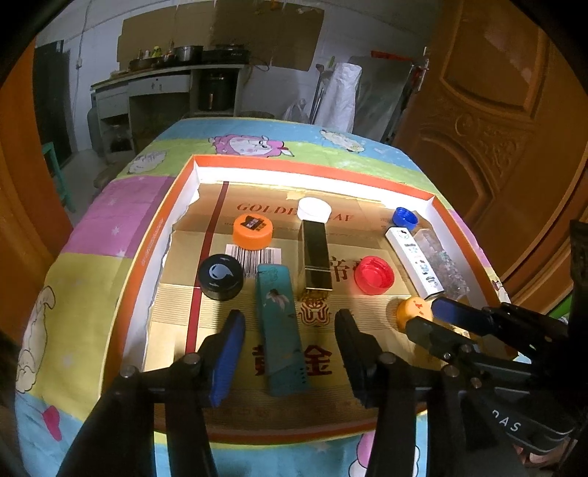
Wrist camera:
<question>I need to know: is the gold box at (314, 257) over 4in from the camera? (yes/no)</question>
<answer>yes</answer>
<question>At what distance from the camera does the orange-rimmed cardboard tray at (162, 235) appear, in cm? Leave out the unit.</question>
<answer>14.7</answer>
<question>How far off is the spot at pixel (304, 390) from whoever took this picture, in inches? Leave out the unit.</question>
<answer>4.1</answer>
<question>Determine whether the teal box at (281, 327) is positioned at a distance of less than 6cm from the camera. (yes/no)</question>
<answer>no</answer>
